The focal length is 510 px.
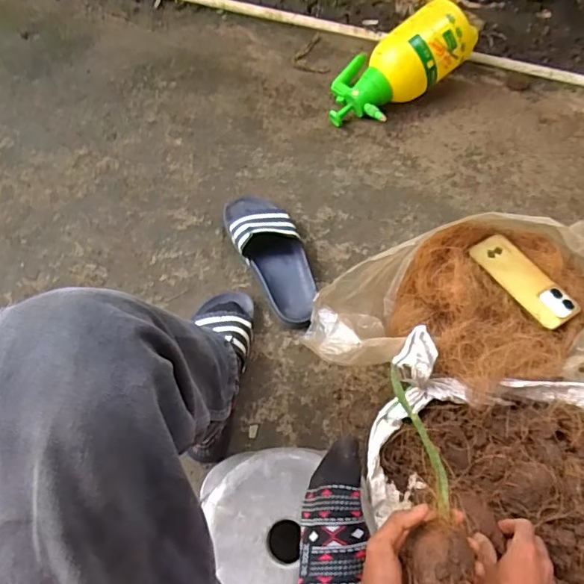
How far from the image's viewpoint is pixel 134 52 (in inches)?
40.50

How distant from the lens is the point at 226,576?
0.534 meters

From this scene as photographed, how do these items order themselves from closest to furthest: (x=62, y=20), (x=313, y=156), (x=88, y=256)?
1. (x=88, y=256)
2. (x=313, y=156)
3. (x=62, y=20)

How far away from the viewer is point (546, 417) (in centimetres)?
68.6

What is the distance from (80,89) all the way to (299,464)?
83.4cm

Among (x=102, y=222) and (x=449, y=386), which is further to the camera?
(x=102, y=222)

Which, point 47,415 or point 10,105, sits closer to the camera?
point 47,415

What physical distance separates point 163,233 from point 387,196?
39.9 cm

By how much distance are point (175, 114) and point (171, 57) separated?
5.88 inches

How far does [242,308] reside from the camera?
30.91 inches

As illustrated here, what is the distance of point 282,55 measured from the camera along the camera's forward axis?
105.1cm

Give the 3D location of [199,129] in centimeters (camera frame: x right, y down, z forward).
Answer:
(-17.5, -30.7, 95.9)

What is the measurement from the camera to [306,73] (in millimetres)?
1032

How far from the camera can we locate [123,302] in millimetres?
308

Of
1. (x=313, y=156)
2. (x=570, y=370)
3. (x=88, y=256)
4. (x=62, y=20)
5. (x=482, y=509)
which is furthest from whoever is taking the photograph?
(x=62, y=20)

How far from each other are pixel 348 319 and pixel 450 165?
16.71 inches

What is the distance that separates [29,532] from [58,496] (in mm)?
24

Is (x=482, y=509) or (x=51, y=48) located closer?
(x=482, y=509)

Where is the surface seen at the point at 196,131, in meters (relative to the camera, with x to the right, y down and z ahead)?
(-0.181, -0.304, 0.958)

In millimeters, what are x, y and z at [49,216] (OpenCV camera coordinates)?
(-421, -132, 880)

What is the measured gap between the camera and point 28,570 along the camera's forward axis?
245 mm

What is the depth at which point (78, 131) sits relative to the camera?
3.117ft

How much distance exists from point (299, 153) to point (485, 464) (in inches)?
24.08
